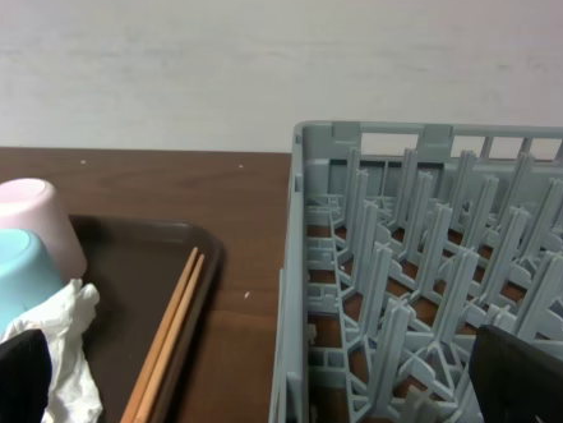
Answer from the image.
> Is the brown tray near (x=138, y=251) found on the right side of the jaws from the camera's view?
no
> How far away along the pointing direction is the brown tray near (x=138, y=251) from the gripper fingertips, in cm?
Estimated 27.7 cm.
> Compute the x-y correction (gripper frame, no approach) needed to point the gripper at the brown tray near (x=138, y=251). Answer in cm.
Move the gripper 12.0 cm left and 13.0 cm down.
